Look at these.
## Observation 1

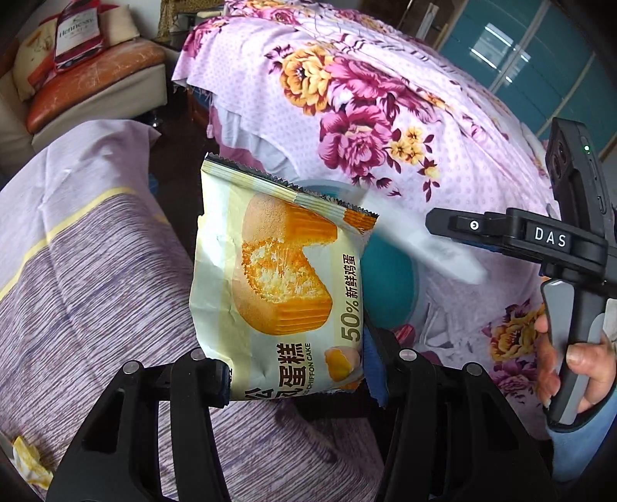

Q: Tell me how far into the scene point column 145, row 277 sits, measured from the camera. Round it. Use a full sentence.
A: The distance from the camera to point column 145, row 277 comes out to 15 centimeters.
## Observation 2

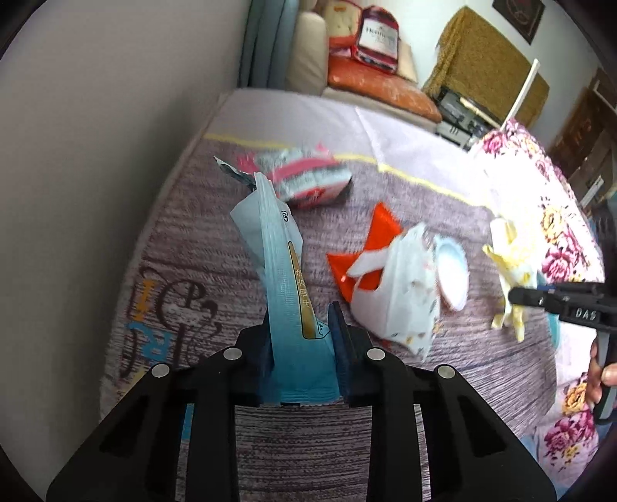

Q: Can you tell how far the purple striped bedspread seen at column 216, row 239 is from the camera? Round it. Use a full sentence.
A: The camera is separated from the purple striped bedspread seen at column 216, row 239 by 19 centimeters.
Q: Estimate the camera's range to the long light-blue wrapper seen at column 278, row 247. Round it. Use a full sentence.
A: The scene depth at the long light-blue wrapper seen at column 278, row 247 is 10 centimeters.
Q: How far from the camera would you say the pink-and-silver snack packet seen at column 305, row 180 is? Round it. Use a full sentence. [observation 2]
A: The depth of the pink-and-silver snack packet seen at column 305, row 180 is 20 centimeters.
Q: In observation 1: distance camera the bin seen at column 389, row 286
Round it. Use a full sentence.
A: By my estimate, the bin seen at column 389, row 286 is 34 centimeters from the camera.
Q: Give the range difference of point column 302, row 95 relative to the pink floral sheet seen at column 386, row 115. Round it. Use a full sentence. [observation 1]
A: Point column 302, row 95 sits deeper in the scene than the pink floral sheet seen at column 386, row 115, by 5 centimeters.
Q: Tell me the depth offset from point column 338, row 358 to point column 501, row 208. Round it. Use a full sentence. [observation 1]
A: Subtracting the depth of point column 338, row 358 from that of point column 501, row 208 gives 12 centimeters.
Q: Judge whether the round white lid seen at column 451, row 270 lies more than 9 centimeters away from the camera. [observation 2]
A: Yep.
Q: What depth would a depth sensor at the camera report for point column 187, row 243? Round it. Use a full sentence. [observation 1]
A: Point column 187, row 243 appears at a camera distance of 77 centimeters.
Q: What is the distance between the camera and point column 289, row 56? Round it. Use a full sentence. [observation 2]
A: Seen from the camera, point column 289, row 56 lies at a depth of 72 centimeters.
